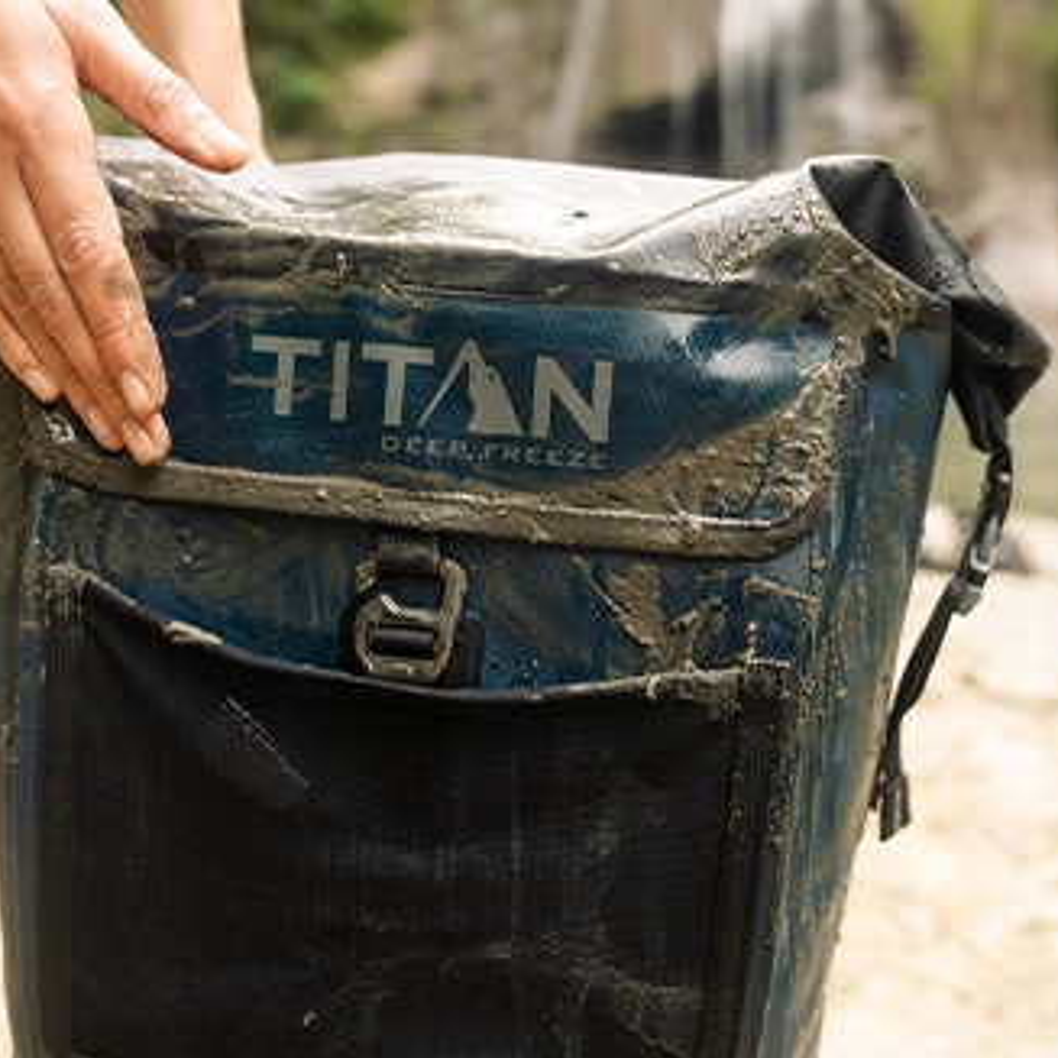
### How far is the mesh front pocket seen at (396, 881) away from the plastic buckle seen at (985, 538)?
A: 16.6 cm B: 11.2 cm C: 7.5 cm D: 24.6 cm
D: 24.6 cm

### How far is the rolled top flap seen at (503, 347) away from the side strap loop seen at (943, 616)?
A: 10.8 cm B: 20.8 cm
B: 20.8 cm

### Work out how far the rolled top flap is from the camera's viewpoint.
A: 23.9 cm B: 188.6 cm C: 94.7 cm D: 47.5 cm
C: 94.7 cm

